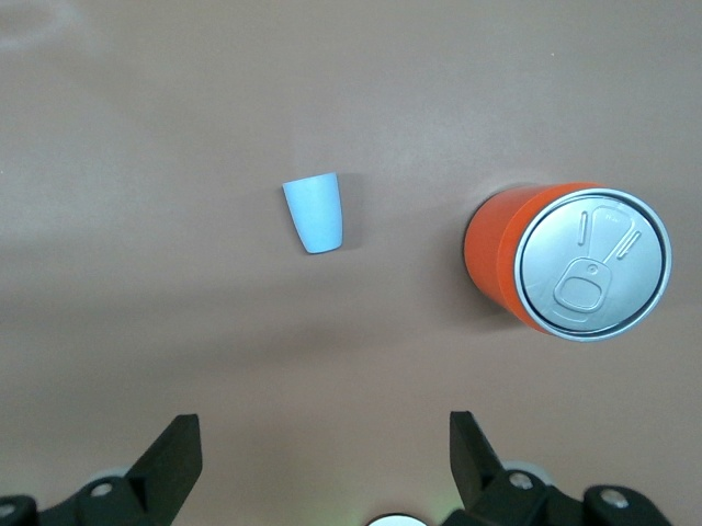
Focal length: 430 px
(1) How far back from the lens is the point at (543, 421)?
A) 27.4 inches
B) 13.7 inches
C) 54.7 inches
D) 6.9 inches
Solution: A
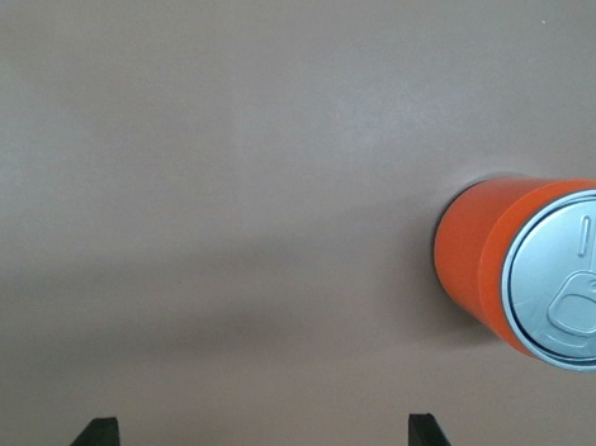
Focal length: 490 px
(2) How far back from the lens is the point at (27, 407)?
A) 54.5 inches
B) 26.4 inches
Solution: B
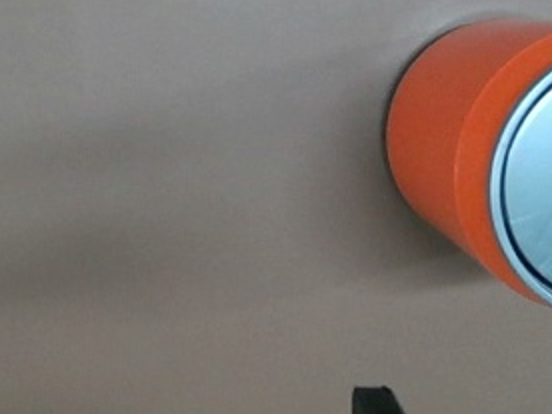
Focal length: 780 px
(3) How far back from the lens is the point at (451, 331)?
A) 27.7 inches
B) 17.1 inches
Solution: A
